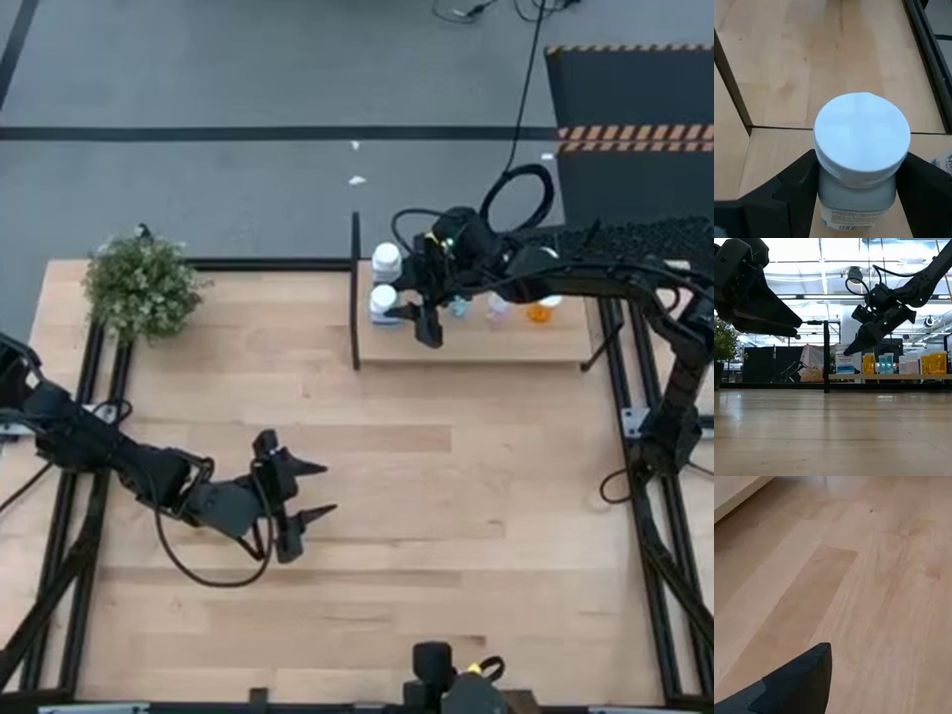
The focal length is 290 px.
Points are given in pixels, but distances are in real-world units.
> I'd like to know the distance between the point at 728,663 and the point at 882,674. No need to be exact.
12 cm
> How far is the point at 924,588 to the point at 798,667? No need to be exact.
21 cm
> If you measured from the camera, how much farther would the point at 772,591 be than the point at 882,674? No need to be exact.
8 cm
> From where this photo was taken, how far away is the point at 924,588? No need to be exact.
27 cm
